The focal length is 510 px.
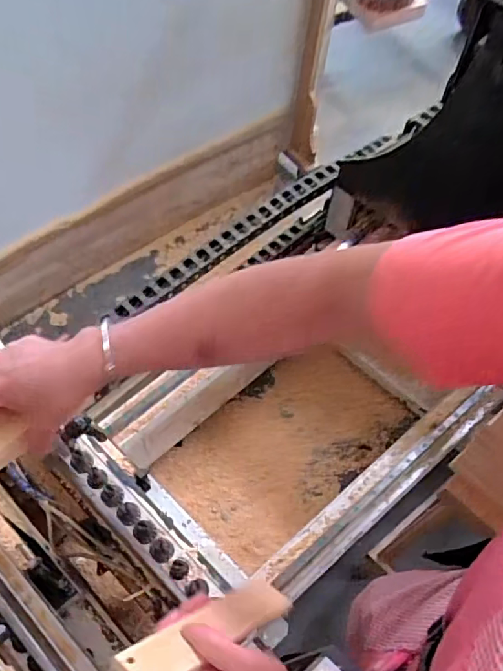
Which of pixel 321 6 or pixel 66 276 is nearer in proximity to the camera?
pixel 66 276

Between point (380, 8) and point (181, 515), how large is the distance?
1.062m

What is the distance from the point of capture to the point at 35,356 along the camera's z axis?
1.415 ft

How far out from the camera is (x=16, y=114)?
1.742 m

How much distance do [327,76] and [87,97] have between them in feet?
3.847

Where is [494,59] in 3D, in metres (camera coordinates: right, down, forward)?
(0.481, -0.503, 1.374)

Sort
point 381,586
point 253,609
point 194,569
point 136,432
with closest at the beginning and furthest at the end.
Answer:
point 253,609 → point 194,569 → point 381,586 → point 136,432

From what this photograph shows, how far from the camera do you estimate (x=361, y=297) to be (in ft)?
1.357

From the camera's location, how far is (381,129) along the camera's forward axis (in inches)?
110.88

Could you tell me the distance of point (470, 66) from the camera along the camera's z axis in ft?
4.656

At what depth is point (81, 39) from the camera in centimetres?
158.0

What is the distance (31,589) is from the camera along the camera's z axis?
1.807 ft

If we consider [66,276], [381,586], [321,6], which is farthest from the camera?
[321,6]

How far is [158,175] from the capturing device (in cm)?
186.7

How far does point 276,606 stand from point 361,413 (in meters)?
1.221

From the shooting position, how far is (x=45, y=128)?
1.840m

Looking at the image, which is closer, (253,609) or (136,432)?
(253,609)

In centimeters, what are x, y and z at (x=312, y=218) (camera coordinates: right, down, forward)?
(16.9, -29.9, 185.2)

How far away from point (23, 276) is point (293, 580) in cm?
124.4

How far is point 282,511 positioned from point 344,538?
324 mm

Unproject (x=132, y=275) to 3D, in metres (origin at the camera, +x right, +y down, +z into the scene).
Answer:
(-0.431, -0.154, 1.901)

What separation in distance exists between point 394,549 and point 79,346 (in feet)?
3.021
